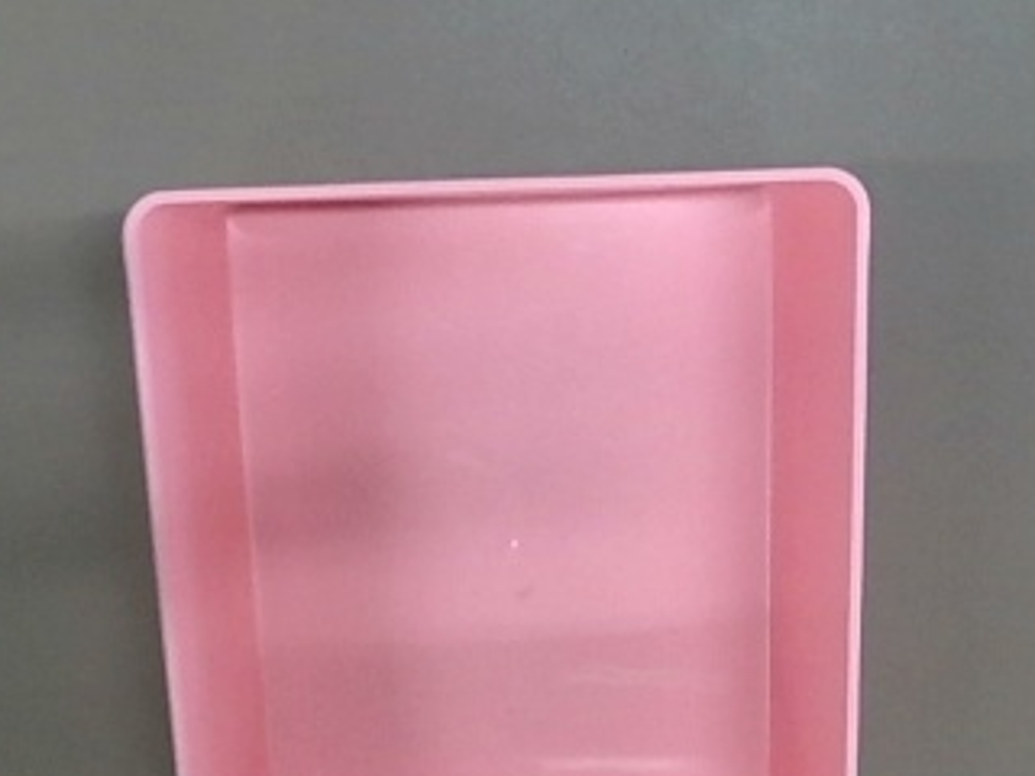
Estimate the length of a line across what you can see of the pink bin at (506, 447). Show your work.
Actual size ≈ 24.3 cm
Edge pixels: (164, 626), (859, 599)
Apparent size = √((859 − 164)² + (626 − 599)²) = 696 px
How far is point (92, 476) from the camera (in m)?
0.520
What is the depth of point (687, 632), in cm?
53.7
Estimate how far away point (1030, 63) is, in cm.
49.3
